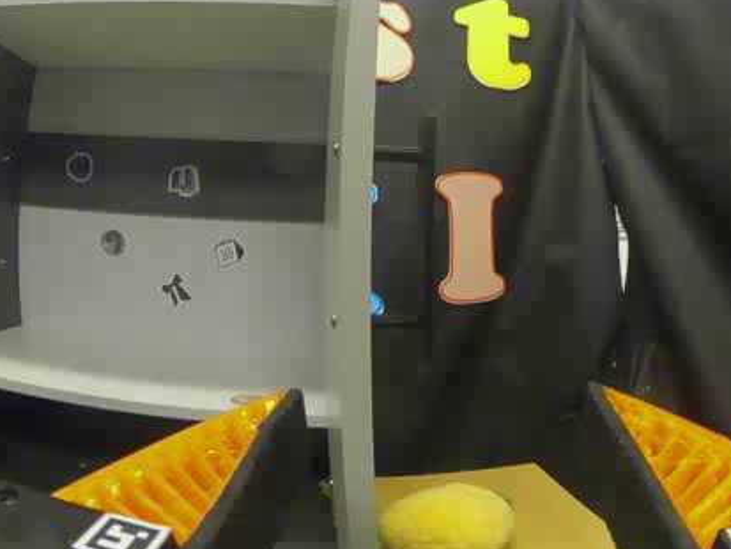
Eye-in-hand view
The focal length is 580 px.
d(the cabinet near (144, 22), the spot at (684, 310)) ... 100.6 cm.
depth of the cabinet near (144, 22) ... 55.9 cm.
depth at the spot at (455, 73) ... 114.0 cm.
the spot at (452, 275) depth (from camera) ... 113.5 cm.
